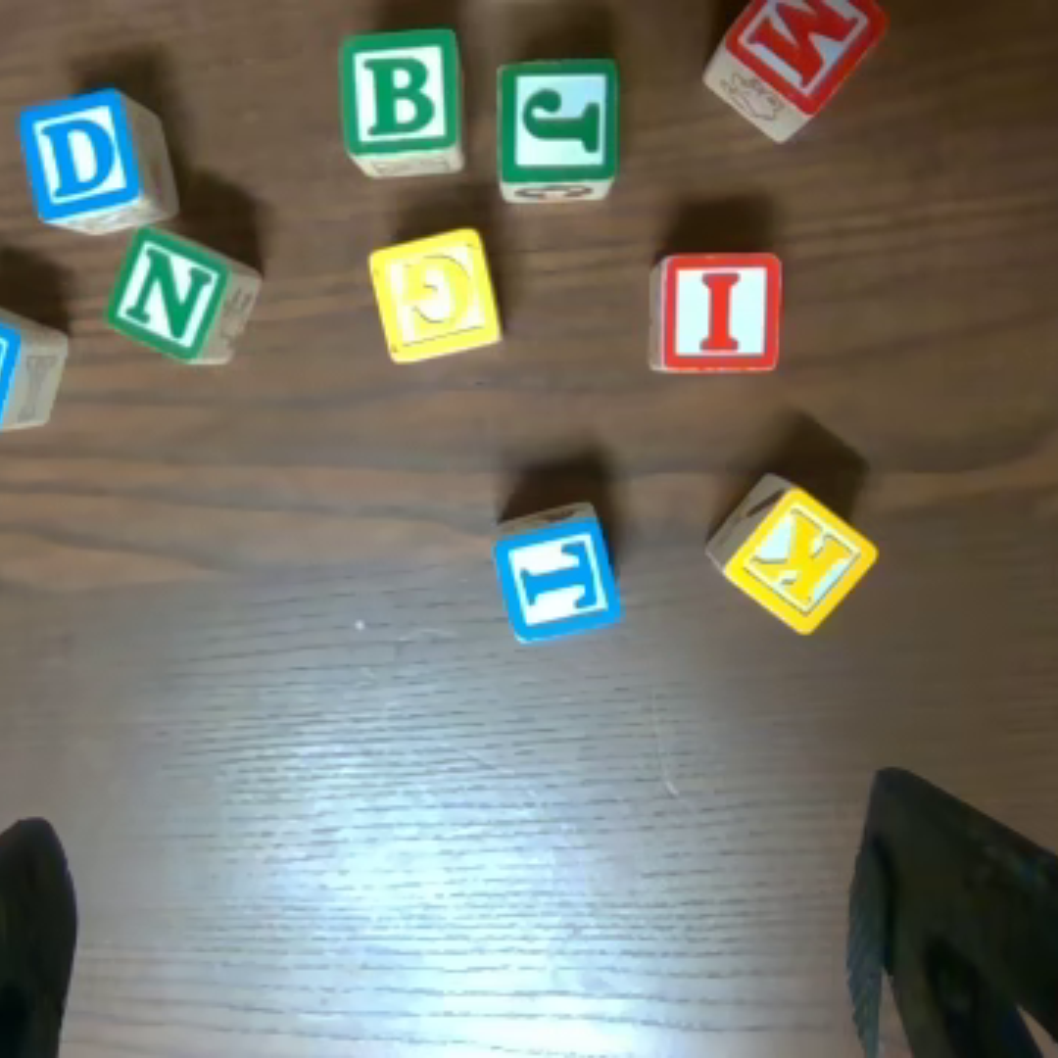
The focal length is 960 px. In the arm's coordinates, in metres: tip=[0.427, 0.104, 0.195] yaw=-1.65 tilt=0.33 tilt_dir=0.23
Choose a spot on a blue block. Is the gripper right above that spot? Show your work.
Blue block: at (551, 559)
Going straight down, the gripper lands at: (500, 578)
Error right in the picture ~ 0.014 m
Error up in the picture ~ 0.006 m
Picture right, in the arm's axes = (cos(yaw), sin(yaw)) = (cos(-1.65), sin(-1.65)) = (-0.079, -0.997)
Picture up, in the arm's axes = (-sin(yaw), cos(yaw)) = (0.997, -0.079)
Move = error right * picture right + error up * picture up = 0.014 * (-0.079, -0.997) + 0.006 * (0.997, -0.079) = (0.005, -0.014) m
Target = tip + move = (0.427, 0.104) + (0.005, -0.014) = (0.432, 0.090) m
Length of the move = sqrt(0.005**2 + (-0.014)**2) = 0.015 m
Lined up (within 0.02 m)? 0.015 < 0.02, so yes
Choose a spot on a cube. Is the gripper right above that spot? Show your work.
Cube: at (786, 548)
Going straight down, the gripper lands at: (500, 578)
Error right in the picture ~ 0.076 m
Error up in the picture ~ 0.010 m
Picture right, in the arm's axes = (cos(yaw), sin(yaw)) = (cos(-1.65), sin(-1.65)) = (-0.079, -0.997)
Picture up, in the arm's axes = (-sin(yaw), cos(yaw)) = (0.997, -0.079)
Move = error right * picture right + error up * picture up = 0.076 * (-0.079, -0.997) + 0.010 * (0.997, -0.079) = (0.004, -0.077) m
Target = tip + move = (0.427, 0.104) + (0.004, -0.077) = (0.431, 0.027) m
Length of the move = sqrt(0.004**2 + (-0.077)**2) = 0.077 m
Lined up (within 0.02 m)? 0.077 >= 0.02, so no
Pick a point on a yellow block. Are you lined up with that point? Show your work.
Yellow block: at (433, 289)
Going straight down, the gripper lands at: (500, 578)
Error right in the picture ~ -0.019 m
Error up in the picture ~ 0.079 m
Picture right, in the arm's axes = (cos(yaw), sin(yaw)) = (cos(-1.65), sin(-1.65)) = (-0.079, -0.997)
Picture up, in the arm's axes = (-sin(yaw), cos(yaw)) = (0.997, -0.079)
Move = error right * picture right + error up * picture up = -0.019 * (-0.079, -0.997) + 0.079 * (0.997, -0.079) = (0.080, 0.013) m
Target = tip + move = (0.427, 0.104) + (0.080, 0.013) = (0.507, 0.117) m
Length of the move = sqrt(0.080**2 + 0.013**2) = 0.081 m
Lined up (within 0.02 m)? 0.081 >= 0.02, so no
